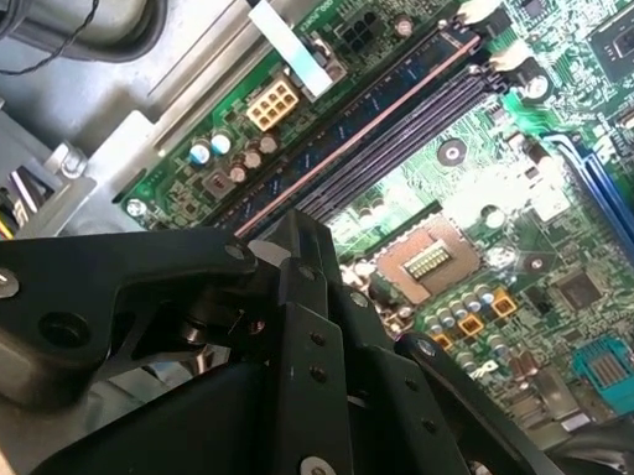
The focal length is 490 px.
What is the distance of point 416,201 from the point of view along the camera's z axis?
0.22 metres

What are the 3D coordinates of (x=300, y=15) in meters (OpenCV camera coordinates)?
(-0.007, -0.084, 0.187)

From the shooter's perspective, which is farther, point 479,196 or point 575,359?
point 575,359

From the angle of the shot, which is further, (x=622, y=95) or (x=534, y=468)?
(x=622, y=95)

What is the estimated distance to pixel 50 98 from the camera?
0.20 metres

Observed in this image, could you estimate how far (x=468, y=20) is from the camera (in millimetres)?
169

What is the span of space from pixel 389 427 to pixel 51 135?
199 mm

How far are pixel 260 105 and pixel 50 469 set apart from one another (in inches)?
5.95

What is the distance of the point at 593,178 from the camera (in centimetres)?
20.8

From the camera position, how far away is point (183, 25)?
0.19 meters

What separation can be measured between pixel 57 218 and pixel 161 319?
0.331 ft

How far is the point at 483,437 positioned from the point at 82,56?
0.19 metres

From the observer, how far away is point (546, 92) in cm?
19.8

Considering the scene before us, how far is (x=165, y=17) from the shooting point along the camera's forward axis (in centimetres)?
18.4

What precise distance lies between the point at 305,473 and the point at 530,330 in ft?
0.76

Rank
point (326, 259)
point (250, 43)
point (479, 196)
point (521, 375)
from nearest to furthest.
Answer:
point (326, 259) < point (250, 43) < point (479, 196) < point (521, 375)

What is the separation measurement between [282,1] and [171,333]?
138 millimetres

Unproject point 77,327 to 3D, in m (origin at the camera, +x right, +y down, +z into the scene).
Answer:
(-0.036, 0.013, 0.070)

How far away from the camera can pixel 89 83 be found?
0.20 metres

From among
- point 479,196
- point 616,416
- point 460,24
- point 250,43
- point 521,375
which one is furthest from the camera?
point 521,375

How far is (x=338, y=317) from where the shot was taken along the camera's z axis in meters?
0.11

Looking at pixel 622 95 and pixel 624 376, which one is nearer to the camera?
pixel 622 95

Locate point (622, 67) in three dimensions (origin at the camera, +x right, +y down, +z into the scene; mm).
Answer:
(116, -65, 194)
